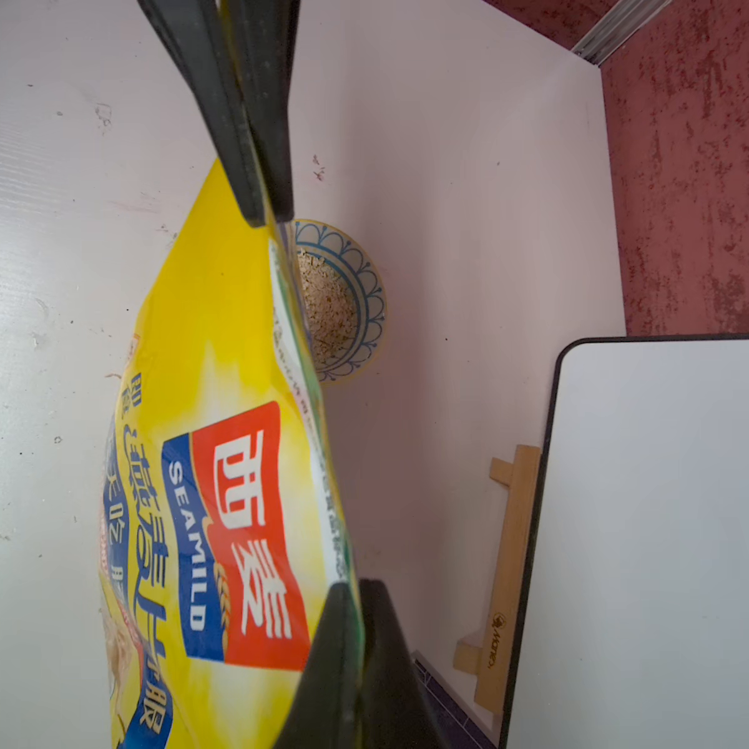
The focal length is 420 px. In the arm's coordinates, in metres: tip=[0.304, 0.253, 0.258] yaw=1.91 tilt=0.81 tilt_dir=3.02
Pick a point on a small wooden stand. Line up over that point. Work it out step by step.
Small wooden stand: pixel (487, 661)
Where the gripper would land: (355, 606)
Offset right in the image ~ 0.201 m
Offset up in the image ~ -0.098 m
Image right, in the arm's axes = (cos(yaw), sin(yaw)) = (cos(1.91), sin(1.91)) = (-0.333, 0.943)
Image up, in the arm's axes = (-sin(yaw), cos(yaw)) = (-0.943, -0.333)
Move = offset right * image right + offset up * image up = 0.201 * (-0.333, 0.943) + (-0.098) * (-0.943, -0.333) = (0.025, 0.222) m
Target = tip + move = (0.304, 0.253) + (0.025, 0.222) = (0.329, 0.475) m
Length of the move = sqrt(0.025**2 + 0.222**2) = 0.223 m
Lined up already (within 0.02 m)? 0.223 >= 0.02, so no
